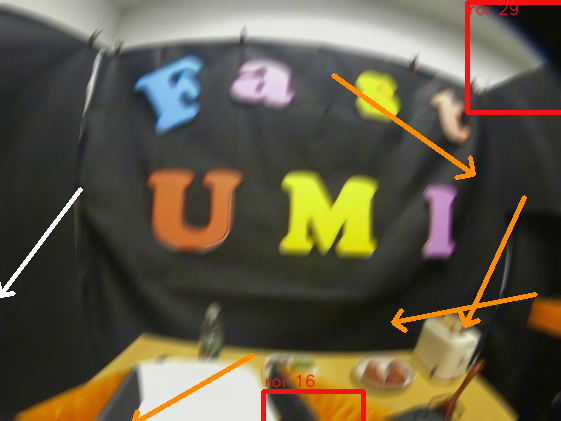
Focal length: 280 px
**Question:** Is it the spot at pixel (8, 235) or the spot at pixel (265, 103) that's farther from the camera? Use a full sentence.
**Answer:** Of the spot at pixel (8, 235) and the spot at pixel (265, 103), the more distant from the viewpoint is the spot at pixel (265, 103).

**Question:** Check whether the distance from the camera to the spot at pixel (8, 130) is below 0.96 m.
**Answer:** Yes.

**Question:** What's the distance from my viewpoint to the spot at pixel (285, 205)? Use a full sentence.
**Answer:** From where the picture was taken, the spot at pixel (285, 205) is about 0.917 m away.

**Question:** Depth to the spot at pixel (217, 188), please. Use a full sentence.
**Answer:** In this image, the depth of the spot at pixel (217, 188) is roughly 0.903 m.

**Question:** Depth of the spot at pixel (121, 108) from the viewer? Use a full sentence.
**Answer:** Relative to the camera, the spot at pixel (121, 108) sits at a depth of 0.890 m.

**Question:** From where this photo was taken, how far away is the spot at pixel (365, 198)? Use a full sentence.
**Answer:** The scene depth at the spot at pixel (365, 198) is 0.929 m.

